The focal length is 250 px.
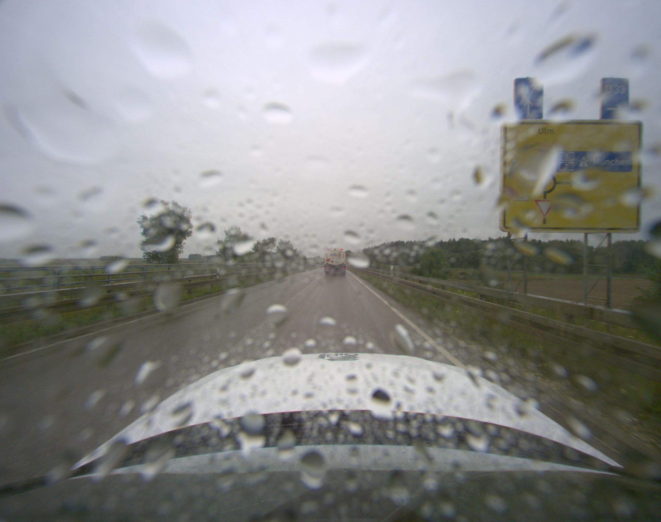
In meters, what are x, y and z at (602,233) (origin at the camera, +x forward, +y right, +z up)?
(5.43, 5.87, 0.57)

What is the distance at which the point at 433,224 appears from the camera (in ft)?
19.8

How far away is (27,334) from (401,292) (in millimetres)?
10133

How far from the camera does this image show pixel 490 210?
5.62 meters

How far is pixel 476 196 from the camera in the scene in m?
5.65

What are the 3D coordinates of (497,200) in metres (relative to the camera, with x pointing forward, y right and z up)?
(5.65, 3.71, 1.33)

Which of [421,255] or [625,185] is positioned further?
[421,255]

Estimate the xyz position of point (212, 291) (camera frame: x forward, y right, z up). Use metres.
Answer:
(12.09, -6.01, -1.53)

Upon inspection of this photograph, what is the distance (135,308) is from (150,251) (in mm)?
14795

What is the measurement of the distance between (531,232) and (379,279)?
9.73m

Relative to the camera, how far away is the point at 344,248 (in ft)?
90.2

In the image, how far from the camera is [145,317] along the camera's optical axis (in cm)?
713

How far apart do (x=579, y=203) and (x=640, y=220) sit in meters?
1.37

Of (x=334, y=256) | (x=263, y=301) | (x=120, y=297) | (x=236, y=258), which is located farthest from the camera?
(x=236, y=258)

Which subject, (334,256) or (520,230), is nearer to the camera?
(520,230)

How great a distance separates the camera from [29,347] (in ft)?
15.7

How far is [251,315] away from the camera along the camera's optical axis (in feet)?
22.6

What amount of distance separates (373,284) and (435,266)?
306 inches

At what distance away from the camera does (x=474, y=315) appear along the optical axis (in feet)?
16.3

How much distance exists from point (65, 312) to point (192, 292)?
18.8ft

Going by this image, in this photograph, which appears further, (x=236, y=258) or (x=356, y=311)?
(x=236, y=258)

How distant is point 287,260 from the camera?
61.1 m

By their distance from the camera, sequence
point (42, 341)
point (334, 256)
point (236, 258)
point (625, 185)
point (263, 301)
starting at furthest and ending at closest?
1. point (236, 258)
2. point (334, 256)
3. point (263, 301)
4. point (625, 185)
5. point (42, 341)
